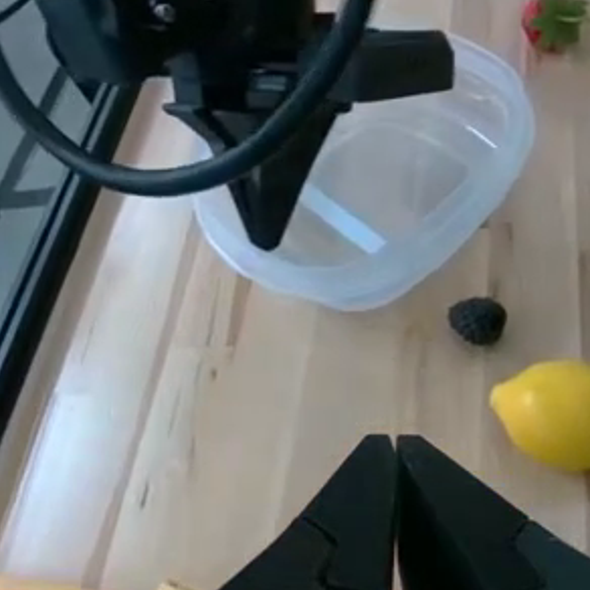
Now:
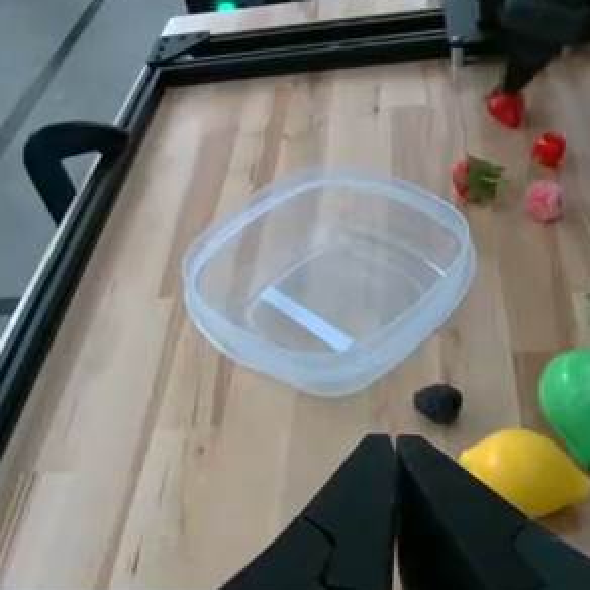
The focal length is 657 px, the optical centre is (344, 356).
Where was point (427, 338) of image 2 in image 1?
[473, 234]
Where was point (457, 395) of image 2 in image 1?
[501, 311]
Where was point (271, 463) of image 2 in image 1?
[286, 389]
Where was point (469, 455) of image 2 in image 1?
[501, 393]
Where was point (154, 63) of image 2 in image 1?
out of view
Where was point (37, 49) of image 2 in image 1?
out of view
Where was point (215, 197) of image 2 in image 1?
hidden
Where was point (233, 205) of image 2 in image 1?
hidden
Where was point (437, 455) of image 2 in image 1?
on the gripper
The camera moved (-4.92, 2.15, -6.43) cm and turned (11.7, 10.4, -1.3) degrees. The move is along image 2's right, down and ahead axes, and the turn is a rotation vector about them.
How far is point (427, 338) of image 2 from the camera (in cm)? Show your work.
Same point in image 1: (473, 234)
Lens distortion: small
Without the rotation = (473, 234) rotated by (-11.7, -10.4, 1.3) degrees = (352, 372)
Parallax in x = 352 − 427 = -75 px
Pixels from centre = 352 − 344 = 8 px
Depth = (focal length × move right − pixels from centre × move ahead) ÷ parallax = (657 × (-4.92) − 8 × (-6.43)) ÷ (-75) = (-3232.44 − (-51.44)) ÷ (-75) = -3181 ÷ (-75) = 42.4 cm
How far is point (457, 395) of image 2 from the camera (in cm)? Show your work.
Same point in image 1: (501, 311)
Lens distortion: small
Without the rotation = (501, 311) rotated by (-11.7, -10.4, 1.3) degrees = (379, 448)
Parallax in x = 379 − 457 = -78 px
Pixels from centre = 379 − 344 = 35 px
Depth = (focal length × move right − pixels from centre × move ahead) ÷ parallax = (657 × (-4.92) − 35 × (-6.43)) ÷ (-78) = (-3232.44 − (-225.05)) ÷ (-78) = -3007.39 ÷ (-78) = 38.6 cm
